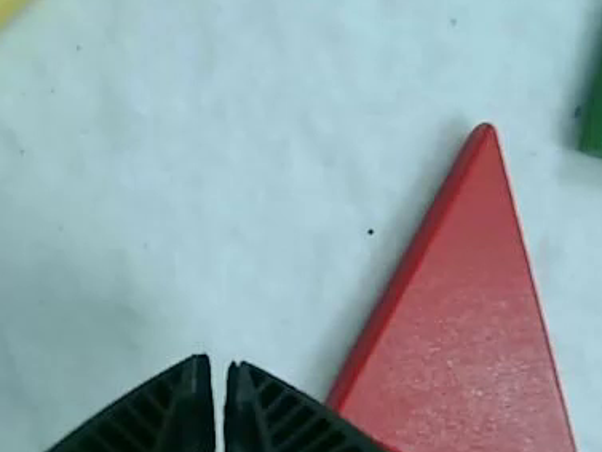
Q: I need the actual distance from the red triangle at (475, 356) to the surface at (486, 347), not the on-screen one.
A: 0.3 centimetres
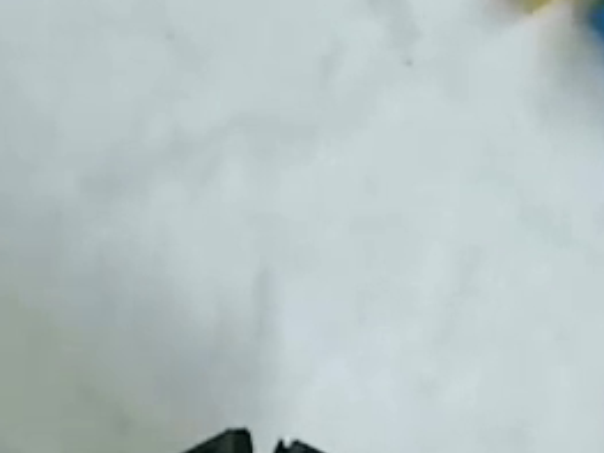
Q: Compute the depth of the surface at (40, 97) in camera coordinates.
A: 12.7 centimetres
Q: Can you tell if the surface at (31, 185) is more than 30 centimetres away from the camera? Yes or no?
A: no
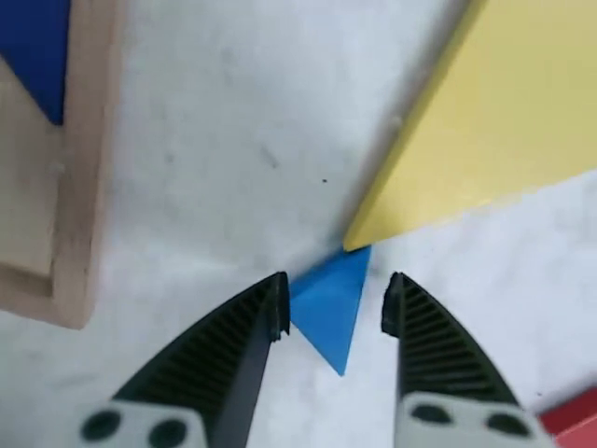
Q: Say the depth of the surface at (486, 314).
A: 12.7 centimetres
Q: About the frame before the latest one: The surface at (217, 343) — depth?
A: 12.9 centimetres
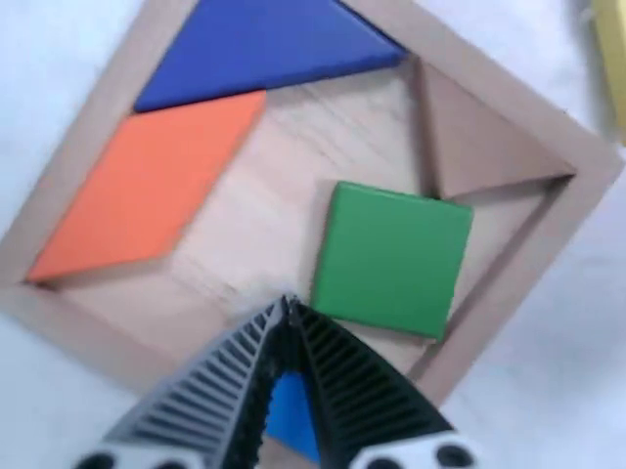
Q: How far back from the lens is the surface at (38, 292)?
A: 12.9 centimetres
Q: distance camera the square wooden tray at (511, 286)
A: 12.8 centimetres
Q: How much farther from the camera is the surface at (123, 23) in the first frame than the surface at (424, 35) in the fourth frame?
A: 2.2 centimetres
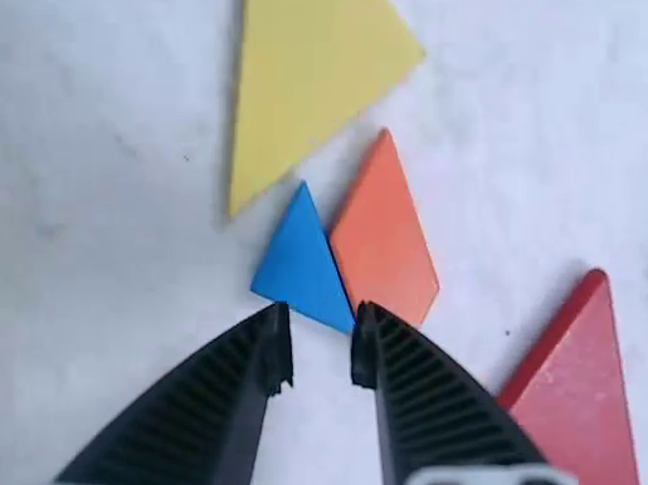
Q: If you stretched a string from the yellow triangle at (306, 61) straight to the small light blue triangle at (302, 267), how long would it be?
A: 5.3 centimetres
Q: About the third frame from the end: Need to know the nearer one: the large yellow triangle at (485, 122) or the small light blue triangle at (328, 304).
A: the large yellow triangle
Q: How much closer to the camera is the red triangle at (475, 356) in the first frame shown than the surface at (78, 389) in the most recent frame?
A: 2.2 centimetres
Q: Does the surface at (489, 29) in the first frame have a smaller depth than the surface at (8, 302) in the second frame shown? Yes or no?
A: no
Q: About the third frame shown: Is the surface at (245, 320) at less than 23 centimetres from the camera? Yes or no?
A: yes
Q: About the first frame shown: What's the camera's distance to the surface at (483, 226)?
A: 14.2 centimetres
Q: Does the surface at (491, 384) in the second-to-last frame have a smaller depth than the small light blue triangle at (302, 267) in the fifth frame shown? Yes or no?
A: yes
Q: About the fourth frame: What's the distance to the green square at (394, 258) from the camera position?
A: 12.4 centimetres
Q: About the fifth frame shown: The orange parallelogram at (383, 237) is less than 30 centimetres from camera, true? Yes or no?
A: yes
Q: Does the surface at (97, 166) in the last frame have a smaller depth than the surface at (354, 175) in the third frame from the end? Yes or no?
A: no
